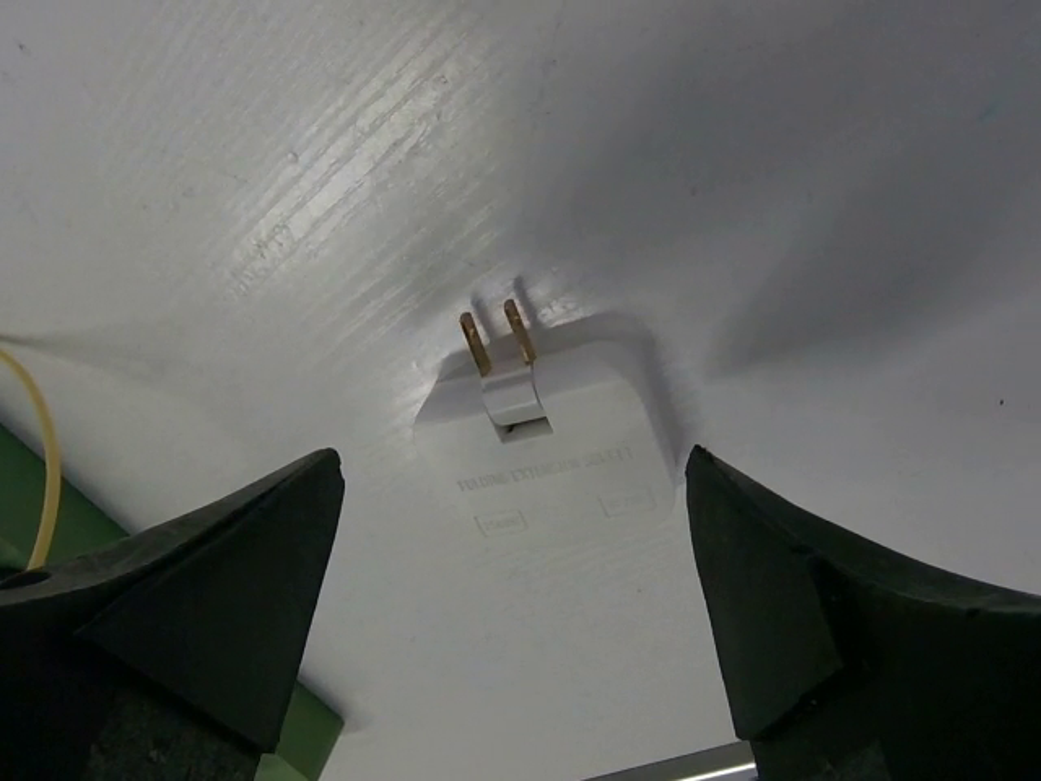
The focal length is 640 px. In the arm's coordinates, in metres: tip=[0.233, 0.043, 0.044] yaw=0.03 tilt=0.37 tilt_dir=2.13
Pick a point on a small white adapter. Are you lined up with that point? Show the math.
Small white adapter: pixel (547, 448)
Where the gripper would land: (529, 415)
Error right in the image ≈ 0.005 m
Error up in the image ≈ -0.010 m
Image right, in the arm's axes = (cos(yaw), sin(yaw)) = (cos(0.03), sin(0.03)) = (1.000, 0.030)
Image up, in the arm's axes = (-sin(yaw), cos(yaw)) = (-0.030, 1.000)
Move = error right · image right + error up · image up = 0.005 · (1.000, 0.030) + (-0.010) · (-0.030, 1.000) = (0.005, -0.010) m
Target = tip + move = (0.233, 0.043) + (0.005, -0.010) = (0.238, 0.033) m
Distance to move = √(0.005² + (-0.010)²) = 0.011 m
Lined up (within 0.02 m)? 0.011 < 0.02, so yes
